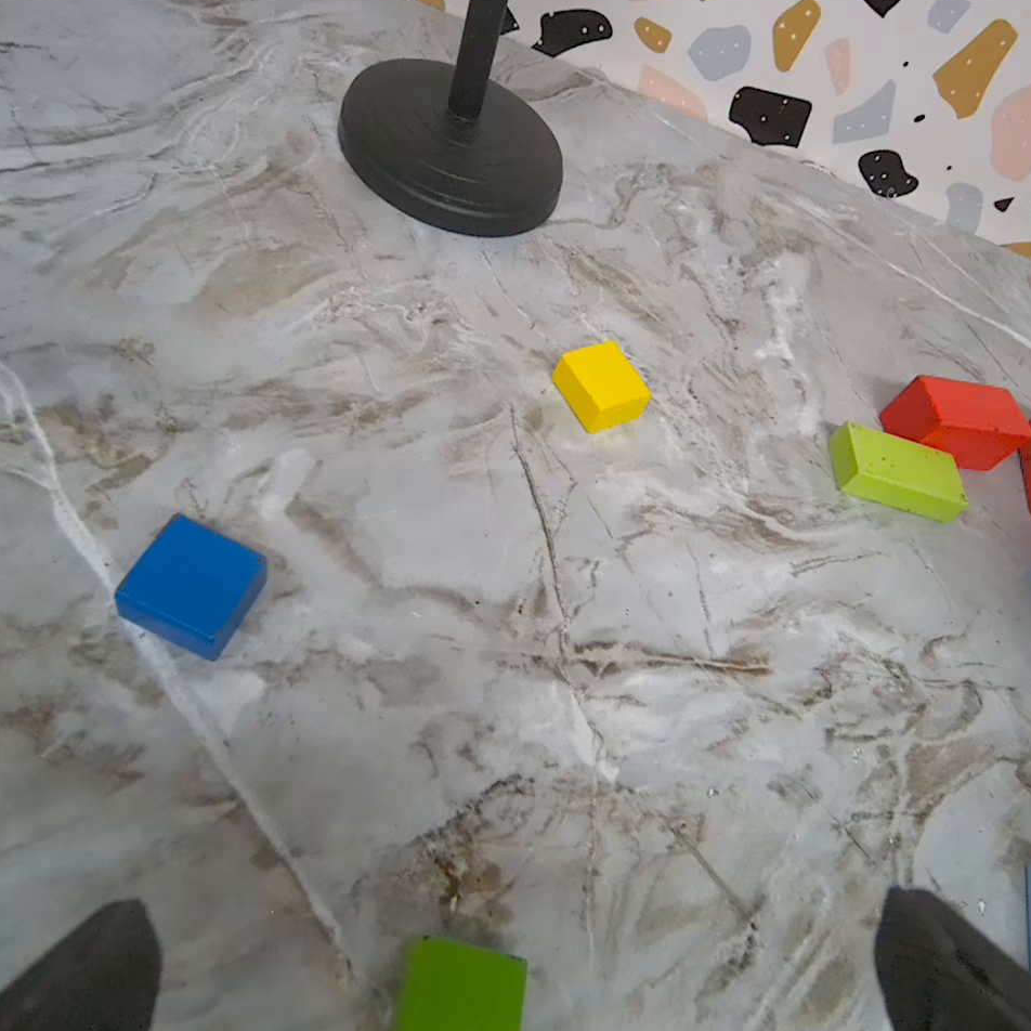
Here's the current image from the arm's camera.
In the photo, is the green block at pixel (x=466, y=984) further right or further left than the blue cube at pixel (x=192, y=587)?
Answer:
right
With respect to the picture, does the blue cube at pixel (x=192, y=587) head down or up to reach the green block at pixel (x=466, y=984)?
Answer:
down
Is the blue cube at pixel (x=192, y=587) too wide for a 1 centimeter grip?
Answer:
yep
